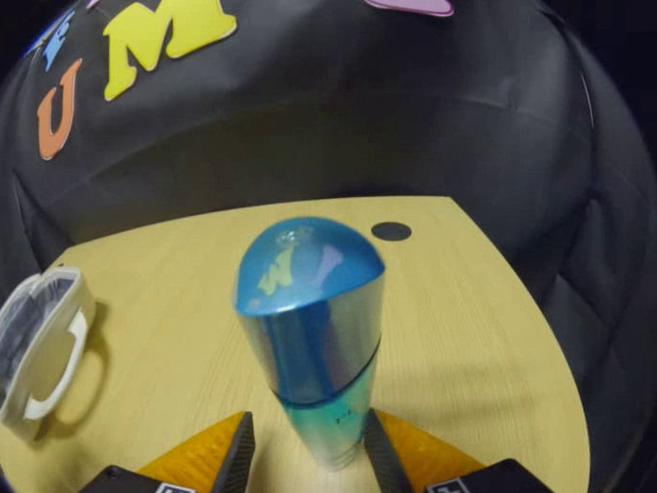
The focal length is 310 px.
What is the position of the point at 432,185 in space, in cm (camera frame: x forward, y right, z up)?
(59.3, 20.4, 14.6)

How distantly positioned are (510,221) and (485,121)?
0.251m

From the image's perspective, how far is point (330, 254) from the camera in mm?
69

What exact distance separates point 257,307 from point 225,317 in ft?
0.870

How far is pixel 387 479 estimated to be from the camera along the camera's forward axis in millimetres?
82

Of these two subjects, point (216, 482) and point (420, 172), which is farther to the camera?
point (420, 172)

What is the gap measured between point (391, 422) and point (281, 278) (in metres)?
0.101

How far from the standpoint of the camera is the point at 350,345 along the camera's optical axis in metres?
0.074

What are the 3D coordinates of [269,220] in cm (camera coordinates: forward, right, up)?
(51.8, -9.7, 5.2)

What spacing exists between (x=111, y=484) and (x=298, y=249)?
9.8 centimetres

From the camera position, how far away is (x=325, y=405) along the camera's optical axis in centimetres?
8.4

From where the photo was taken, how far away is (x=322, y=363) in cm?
7.3

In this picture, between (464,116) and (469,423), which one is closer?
(469,423)

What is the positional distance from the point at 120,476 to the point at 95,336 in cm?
32.7

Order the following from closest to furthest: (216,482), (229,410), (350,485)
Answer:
(216,482) < (350,485) < (229,410)

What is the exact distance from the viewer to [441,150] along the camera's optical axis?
55.6 centimetres

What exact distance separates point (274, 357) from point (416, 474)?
2.72 inches

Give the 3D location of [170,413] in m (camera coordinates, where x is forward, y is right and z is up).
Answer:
(0.195, -0.129, -0.148)

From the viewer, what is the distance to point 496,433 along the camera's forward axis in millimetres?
158

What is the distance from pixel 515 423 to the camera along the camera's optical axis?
162 millimetres

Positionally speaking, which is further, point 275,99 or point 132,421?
point 275,99

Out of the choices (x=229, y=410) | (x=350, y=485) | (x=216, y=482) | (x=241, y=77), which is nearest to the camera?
(x=216, y=482)

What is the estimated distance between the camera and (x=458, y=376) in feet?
0.696
